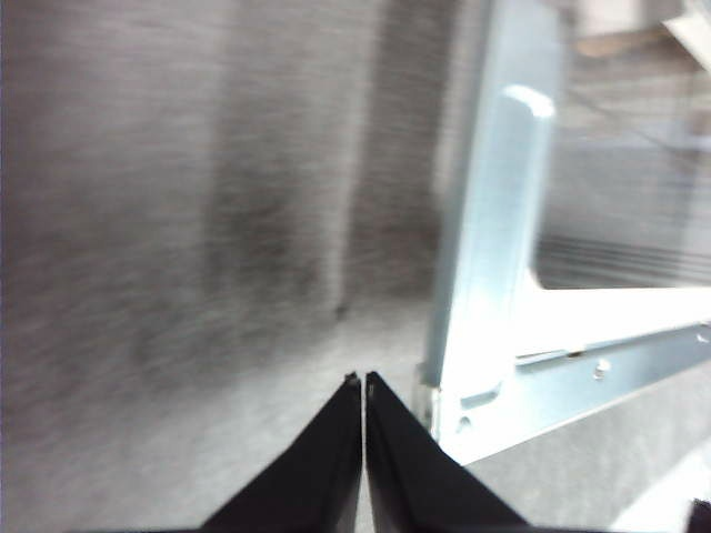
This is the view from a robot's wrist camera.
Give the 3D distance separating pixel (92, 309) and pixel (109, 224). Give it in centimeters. 1.7
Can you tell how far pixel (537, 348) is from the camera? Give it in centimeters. 14.4
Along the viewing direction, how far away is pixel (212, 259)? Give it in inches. 4.6
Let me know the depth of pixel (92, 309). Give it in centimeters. 10.2
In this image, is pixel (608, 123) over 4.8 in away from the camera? Yes.
